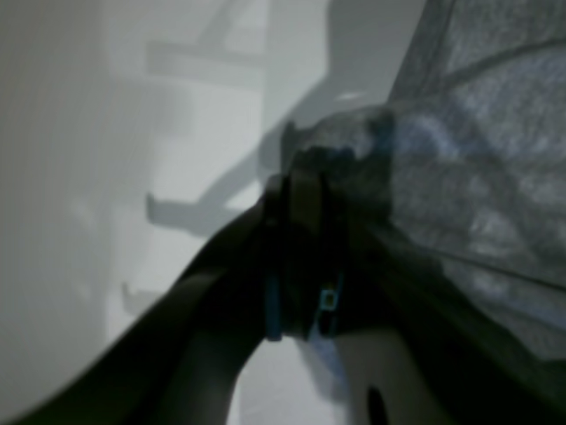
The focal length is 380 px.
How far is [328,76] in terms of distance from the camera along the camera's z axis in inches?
5.67

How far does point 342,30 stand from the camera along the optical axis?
0.462ft

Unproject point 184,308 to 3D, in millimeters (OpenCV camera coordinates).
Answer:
(-17, 17, 67)

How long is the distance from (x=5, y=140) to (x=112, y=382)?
7.50 inches

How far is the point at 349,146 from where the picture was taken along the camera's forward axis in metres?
0.135

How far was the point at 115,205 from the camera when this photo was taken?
180 millimetres

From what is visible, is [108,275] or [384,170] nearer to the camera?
[384,170]

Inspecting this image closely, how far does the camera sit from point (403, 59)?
131 millimetres

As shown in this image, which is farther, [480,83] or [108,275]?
[108,275]

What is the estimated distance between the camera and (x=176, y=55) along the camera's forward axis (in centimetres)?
16.3

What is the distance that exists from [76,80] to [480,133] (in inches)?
6.82

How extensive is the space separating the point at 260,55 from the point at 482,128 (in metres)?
0.088

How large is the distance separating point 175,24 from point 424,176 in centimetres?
11.9

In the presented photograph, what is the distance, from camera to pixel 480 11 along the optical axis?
12.0cm

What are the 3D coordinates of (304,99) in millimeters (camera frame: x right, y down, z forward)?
(9, -44, 148)

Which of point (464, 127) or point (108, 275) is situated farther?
point (108, 275)

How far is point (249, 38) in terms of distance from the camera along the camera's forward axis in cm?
15.2

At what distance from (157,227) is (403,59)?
0.124 metres

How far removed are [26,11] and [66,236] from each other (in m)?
0.108

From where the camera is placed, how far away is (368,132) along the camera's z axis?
132 millimetres

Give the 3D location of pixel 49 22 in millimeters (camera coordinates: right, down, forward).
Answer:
(-107, -87, 177)
